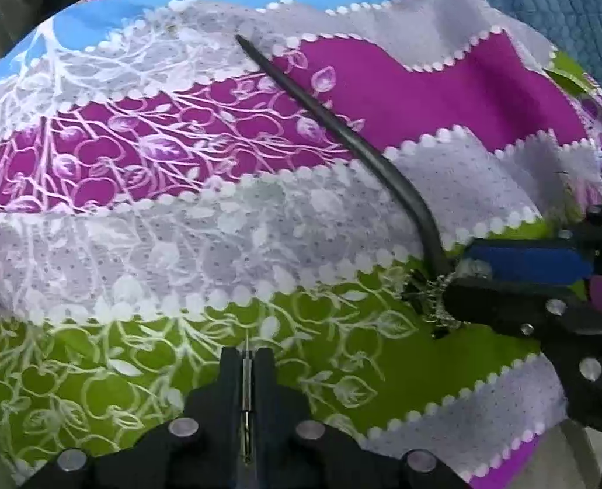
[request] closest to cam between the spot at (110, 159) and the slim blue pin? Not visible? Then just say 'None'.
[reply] None
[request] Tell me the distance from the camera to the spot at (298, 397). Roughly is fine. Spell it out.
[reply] Nine centimetres.
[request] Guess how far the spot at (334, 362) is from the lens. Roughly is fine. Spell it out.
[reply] Thirteen centimetres.
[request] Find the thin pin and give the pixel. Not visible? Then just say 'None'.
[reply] (245, 408)
